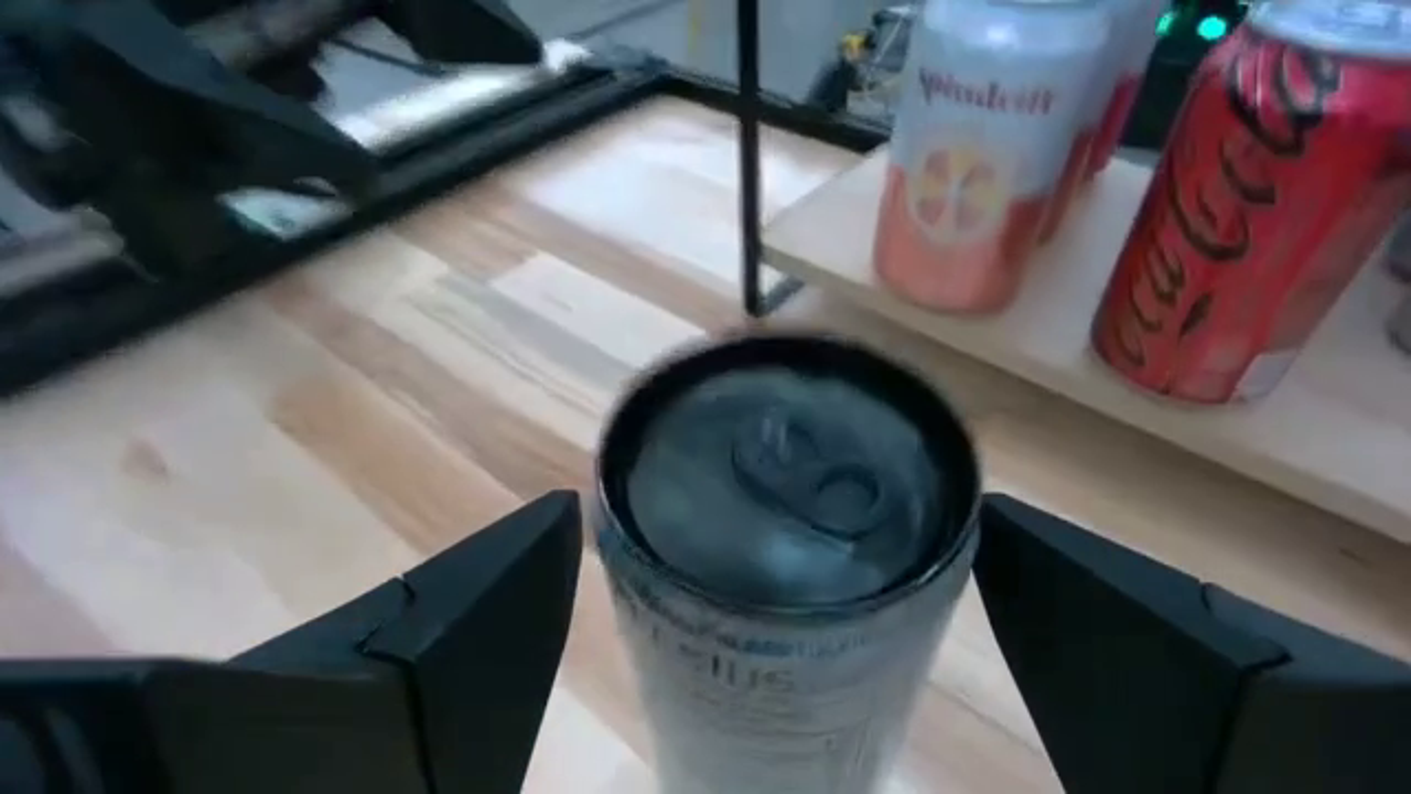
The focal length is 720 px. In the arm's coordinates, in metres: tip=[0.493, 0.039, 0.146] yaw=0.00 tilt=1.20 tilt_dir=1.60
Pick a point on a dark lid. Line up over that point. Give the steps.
Dark lid: at (777, 475)
Spot straight below the gripper: (782, 523)
Gap right in the picture ≈ 0.000 m
Gap up in the picture ≈ -0.002 m
Picture right, in the arm's axes = (cos(yaw), sin(yaw)) = (cos(0.00), sin(0.00)) = (1.000, 0.000)
Picture up, in the arm's axes = (-sin(yaw), cos(yaw)) = (0.000, 1.000)
Move = gap right * picture right + gap up * picture up = 0.000 * (1.000, 0.000) + (-0.002) * (0.000, 1.000) = (0.000, -0.002) m
Goal = tip + move = (0.493, 0.039) + (0.000, -0.002) = (0.493, 0.037) m
Length of the move = sqrt(0.000^2 + (-0.002)^2) = 0.002 m
Lined up to begin with (within 0.02 m)? 0.002 < 0.02, so yes
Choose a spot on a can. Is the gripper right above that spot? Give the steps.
Can: at (785, 530)
Spot straight below the gripper: (782, 523)
Gap right in the picture ≈ 0.000 m
Gap up in the picture ≈ -0.010 m
Picture right, in the arm's axes = (cos(yaw), sin(yaw)) = (cos(0.00), sin(0.00)) = (1.000, 0.000)
Picture up, in the arm's axes = (-sin(yaw), cos(yaw)) = (0.000, 1.000)
Move = gap right * picture right + gap up * picture up = 0.000 * (1.000, 0.000) + (-0.010) * (0.000, 1.000) = (0.000, -0.010) m
Goal = tip + move = (0.493, 0.039) + (0.000, -0.010) = (0.493, 0.029) m
Length of the move = sqrt(0.000^2 + (-0.010)^2) = 0.010 m
Lined up (within 0.02 m)? 0.010 < 0.02, so yes
